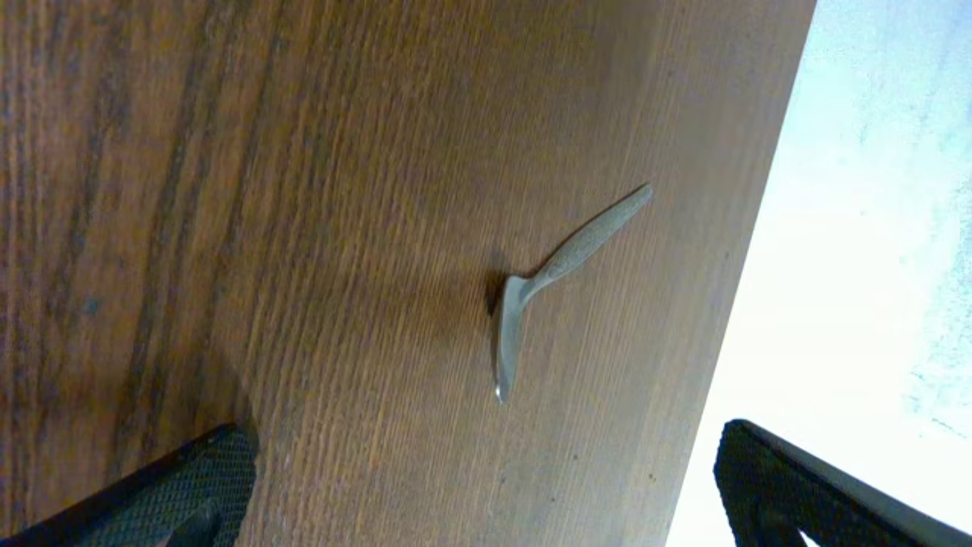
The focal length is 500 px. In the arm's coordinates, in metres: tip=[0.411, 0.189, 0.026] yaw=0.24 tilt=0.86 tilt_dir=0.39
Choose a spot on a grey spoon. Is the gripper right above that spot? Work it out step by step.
Grey spoon: pixel (579, 248)
Going straight down, the gripper lands at: (363, 378)
Error right in the picture ≈ 0.094 m
Error up in the picture ≈ 0.013 m
Picture right, in the arm's axes = (cos(yaw), sin(yaw)) = (cos(0.24), sin(0.24)) = (0.971, 0.238)
Picture up, in the arm's axes = (-sin(yaw), cos(yaw)) = (-0.238, 0.971)
Move = error right * picture right + error up * picture up = 0.094 * (0.971, 0.238) + 0.013 * (-0.238, 0.971) = (0.088, 0.035) m
Target = tip + move = (0.411, 0.189) + (0.088, 0.035) = (0.499, 0.224) m
Length of the move = sqrt(0.088^2 + 0.035^2) = 0.095 m
Lined up (within 0.02 m)? 0.095 >= 0.02, so no
